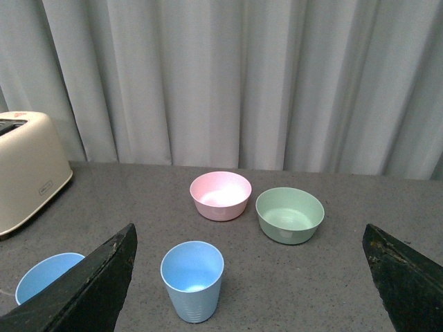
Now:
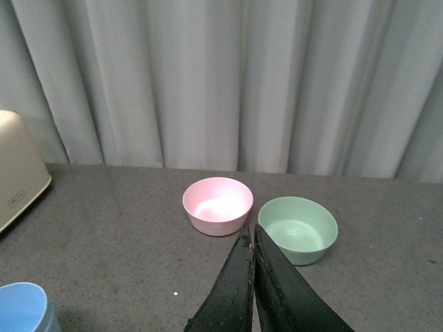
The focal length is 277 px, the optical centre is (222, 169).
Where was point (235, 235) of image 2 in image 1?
[236, 220]
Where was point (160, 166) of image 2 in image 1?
[168, 164]
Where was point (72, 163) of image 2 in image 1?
[89, 161]
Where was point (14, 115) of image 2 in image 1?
[44, 115]
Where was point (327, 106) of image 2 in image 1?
[317, 109]
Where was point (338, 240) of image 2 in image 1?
[325, 224]
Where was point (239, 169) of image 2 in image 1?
[239, 167]
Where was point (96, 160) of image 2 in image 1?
[111, 158]
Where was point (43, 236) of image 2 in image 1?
[68, 220]
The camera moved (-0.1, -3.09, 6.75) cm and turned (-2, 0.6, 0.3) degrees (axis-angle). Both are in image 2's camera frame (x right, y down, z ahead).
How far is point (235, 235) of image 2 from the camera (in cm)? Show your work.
Same point in image 1: (236, 220)
Lens distortion: small
Corrected for the turn = (236, 220) rotated by (2, -0.6, -0.3) degrees = (233, 210)
Shift in y = 210 - 235 = -25 px
Pixels from centre = 210 - 169 = 41 px
Depth = (focal length * move down - pixels from centre * move ahead) / shift = (277 * (-3.09) - 41 * 6.75) / (-25) = (-855.93 - 276.75) / (-25) = -1132.68 / (-25) = 45.3 cm
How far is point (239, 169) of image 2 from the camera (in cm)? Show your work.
Same point in image 1: (239, 167)
Lens distortion: small
Corrected for the turn = (239, 167) rotated by (2, -0.6, -0.3) degrees = (236, 157)
Shift in y = 157 - 169 = -12 px
Pixels from centre = 157 - 169 = -12 px
Depth = (focal length * move down - pixels from centre * move ahead) / shift = (277 * (-3.09) - (-12) * 6.75) / (-12) = (-855.93 - (-81)) / (-12) = -774.93 / (-12) = 64.6 cm
